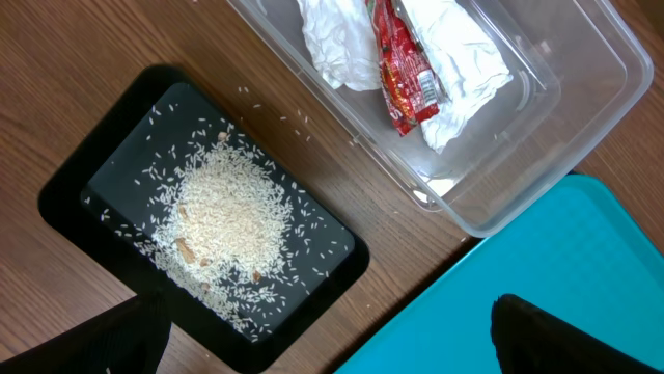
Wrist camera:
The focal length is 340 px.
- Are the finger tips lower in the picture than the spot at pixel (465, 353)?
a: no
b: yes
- a
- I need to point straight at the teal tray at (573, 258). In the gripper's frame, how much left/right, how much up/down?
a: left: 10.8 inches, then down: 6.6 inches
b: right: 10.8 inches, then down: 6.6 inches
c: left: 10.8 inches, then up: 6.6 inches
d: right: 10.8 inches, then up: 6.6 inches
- b
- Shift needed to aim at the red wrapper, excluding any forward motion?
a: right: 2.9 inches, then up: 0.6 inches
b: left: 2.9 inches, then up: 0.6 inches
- a
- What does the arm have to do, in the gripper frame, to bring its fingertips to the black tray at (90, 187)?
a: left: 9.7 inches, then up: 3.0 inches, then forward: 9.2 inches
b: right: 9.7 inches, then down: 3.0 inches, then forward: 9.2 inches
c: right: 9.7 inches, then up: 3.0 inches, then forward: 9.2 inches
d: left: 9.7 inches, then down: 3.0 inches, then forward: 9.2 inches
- d
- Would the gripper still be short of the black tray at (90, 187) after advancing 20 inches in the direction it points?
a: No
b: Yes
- a
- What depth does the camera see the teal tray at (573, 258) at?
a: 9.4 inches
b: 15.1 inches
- b
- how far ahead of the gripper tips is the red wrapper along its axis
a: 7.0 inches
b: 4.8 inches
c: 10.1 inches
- c
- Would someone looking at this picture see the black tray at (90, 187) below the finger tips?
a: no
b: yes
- a
